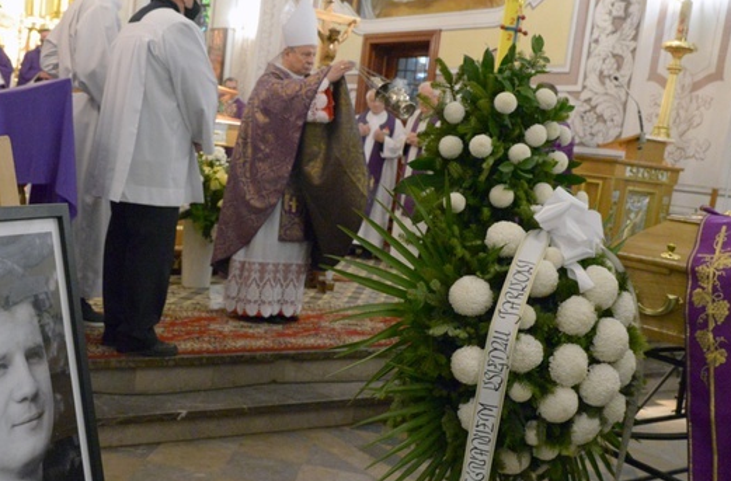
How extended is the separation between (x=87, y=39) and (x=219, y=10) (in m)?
8.46

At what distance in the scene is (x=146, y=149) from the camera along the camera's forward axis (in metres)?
3.29

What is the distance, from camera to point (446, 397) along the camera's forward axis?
2.03 m

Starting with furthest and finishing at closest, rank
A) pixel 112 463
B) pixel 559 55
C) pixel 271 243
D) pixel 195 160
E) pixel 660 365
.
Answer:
pixel 559 55 > pixel 660 365 > pixel 271 243 > pixel 195 160 > pixel 112 463

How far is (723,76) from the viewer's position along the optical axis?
689 cm

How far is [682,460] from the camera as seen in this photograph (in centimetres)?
407

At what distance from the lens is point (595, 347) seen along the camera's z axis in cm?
195

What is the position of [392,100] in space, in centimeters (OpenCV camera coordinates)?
(14, -76, 445)

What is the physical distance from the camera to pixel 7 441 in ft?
3.86

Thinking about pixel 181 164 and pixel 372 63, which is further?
pixel 372 63

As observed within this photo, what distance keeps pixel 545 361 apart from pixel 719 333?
0.60m

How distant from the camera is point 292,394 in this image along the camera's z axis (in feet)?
12.0

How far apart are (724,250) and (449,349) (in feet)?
2.79

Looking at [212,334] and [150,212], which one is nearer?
[150,212]

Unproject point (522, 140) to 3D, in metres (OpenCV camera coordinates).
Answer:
(0.39, -0.25, 2.07)

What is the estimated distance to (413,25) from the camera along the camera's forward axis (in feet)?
30.9

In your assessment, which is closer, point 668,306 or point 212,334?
point 668,306

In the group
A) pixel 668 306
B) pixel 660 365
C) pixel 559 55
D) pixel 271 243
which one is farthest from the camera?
pixel 559 55

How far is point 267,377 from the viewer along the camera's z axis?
12.3 feet

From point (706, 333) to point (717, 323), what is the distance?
4 centimetres

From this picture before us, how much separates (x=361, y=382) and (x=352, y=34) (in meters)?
6.97

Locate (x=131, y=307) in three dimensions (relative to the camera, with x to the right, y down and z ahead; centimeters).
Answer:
(-98, 28, 333)

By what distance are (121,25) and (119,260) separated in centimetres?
111
